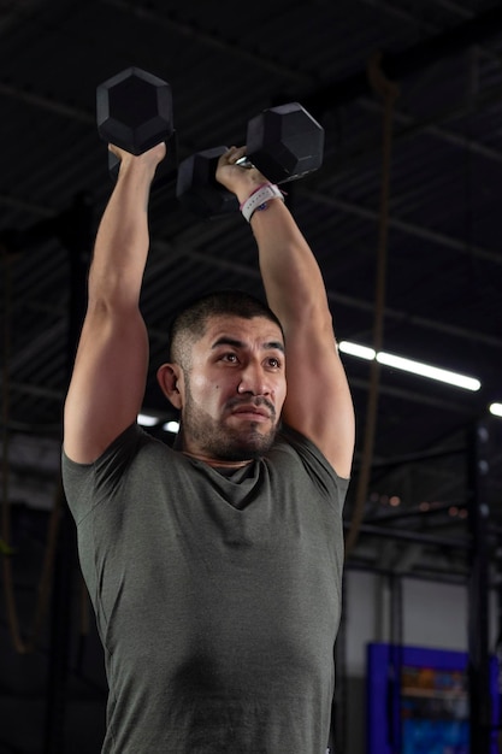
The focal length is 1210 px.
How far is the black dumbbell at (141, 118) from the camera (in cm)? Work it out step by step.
Edges: (155, 76), (155, 181)
Real span ≈ 14.9 cm
Apparent span = 181 - 76 = 105 px
Distance = focal length * real span / apparent span = 1210 * 14.9 / 105 = 171.7 cm
